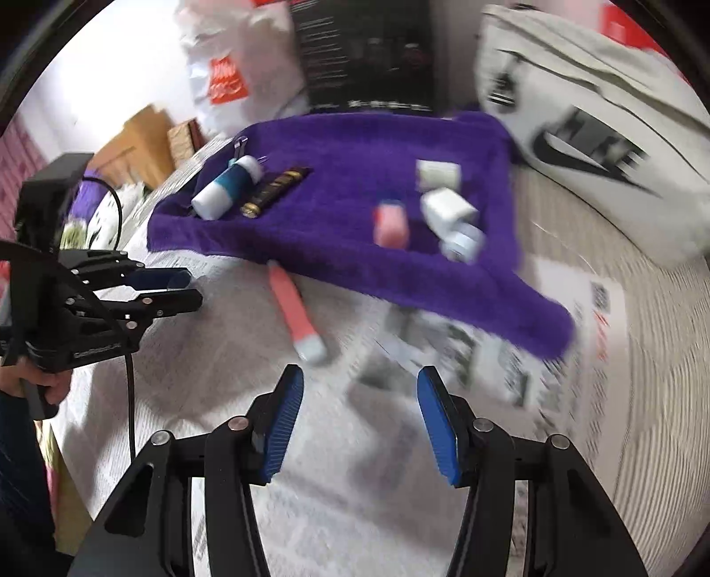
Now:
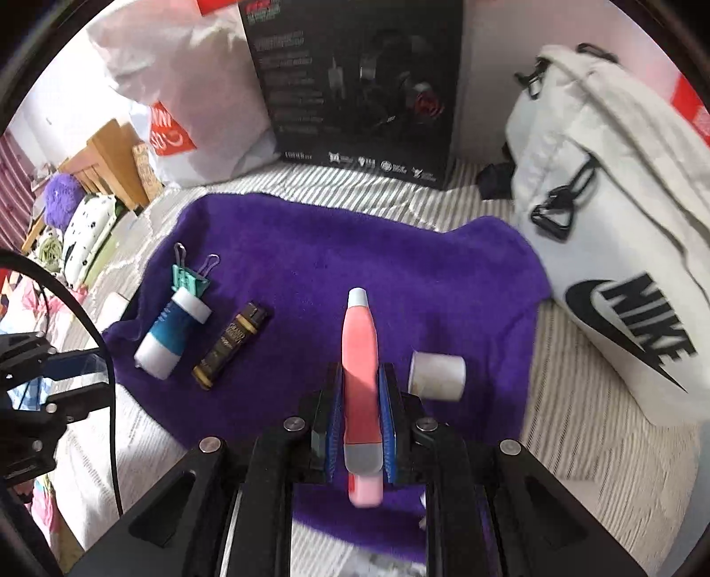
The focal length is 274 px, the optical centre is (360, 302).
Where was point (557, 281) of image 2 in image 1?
[519, 137]
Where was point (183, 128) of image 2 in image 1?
[242, 77]
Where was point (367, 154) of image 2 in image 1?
[378, 97]
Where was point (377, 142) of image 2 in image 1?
[385, 87]
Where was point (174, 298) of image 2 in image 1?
[236, 162]
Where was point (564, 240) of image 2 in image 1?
[516, 109]
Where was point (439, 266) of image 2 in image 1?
[432, 137]
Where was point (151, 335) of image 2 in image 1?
[212, 182]
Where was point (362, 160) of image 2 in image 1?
[375, 103]
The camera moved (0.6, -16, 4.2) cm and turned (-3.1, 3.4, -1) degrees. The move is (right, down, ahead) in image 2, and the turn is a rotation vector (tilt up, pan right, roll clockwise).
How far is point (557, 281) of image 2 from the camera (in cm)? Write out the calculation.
In image 1: (519, 137)
Lens distortion: too large to triangulate
Depth by eye ≈ 17.0 cm
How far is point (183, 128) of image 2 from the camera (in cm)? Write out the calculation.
In image 1: (242, 77)
Lens distortion: too large to triangulate
Depth by eye ≈ 20.2 cm
